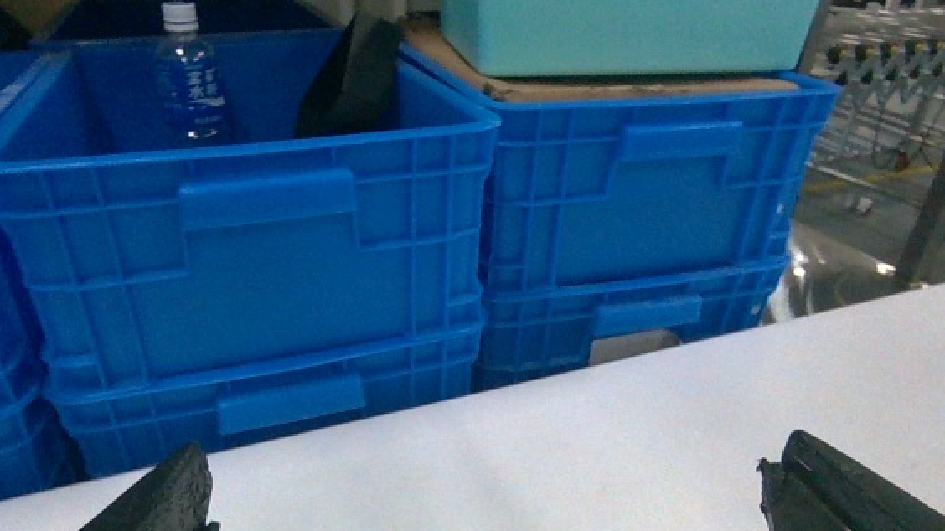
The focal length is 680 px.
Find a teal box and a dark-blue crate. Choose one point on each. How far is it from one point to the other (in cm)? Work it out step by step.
Teal box: pixel (533, 7), depth ≈ 54.5 cm
Dark-blue crate: pixel (173, 262), depth ≈ 41.7 cm
Difference across the image ≈ 32.3 cm
Depth difference = 54.5 - 41.7 = 12.8 cm
Straight-line distance = sqrt(difference across the image^2 + depth difference^2) = sqrt(32.3^2 + 12.8^2) = 34.7 cm
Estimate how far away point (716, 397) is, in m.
0.531
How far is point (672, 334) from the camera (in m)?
0.636
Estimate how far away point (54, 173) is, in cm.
36.7
